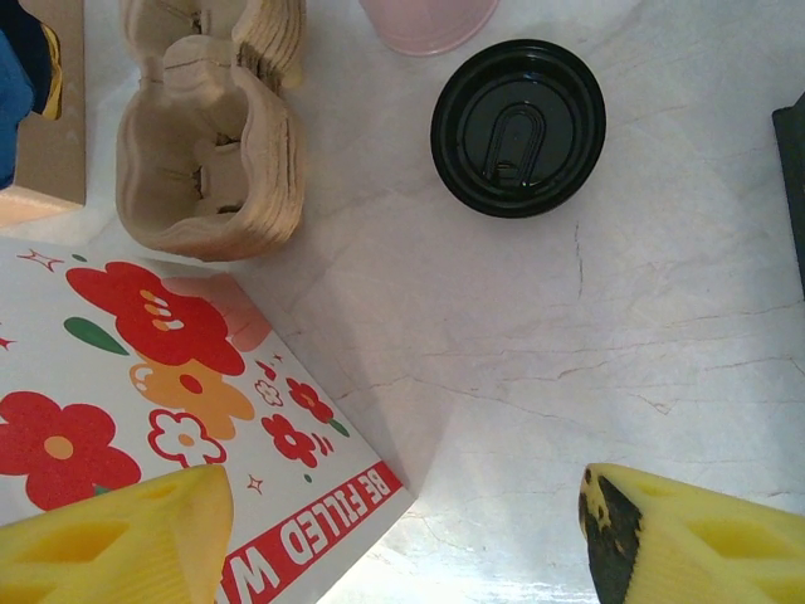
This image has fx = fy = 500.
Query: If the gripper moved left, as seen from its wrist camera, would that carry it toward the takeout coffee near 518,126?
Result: no
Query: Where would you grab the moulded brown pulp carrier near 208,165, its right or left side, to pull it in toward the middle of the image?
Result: right
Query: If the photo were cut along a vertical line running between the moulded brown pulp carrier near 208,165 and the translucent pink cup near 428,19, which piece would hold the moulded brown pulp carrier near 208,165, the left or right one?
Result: left
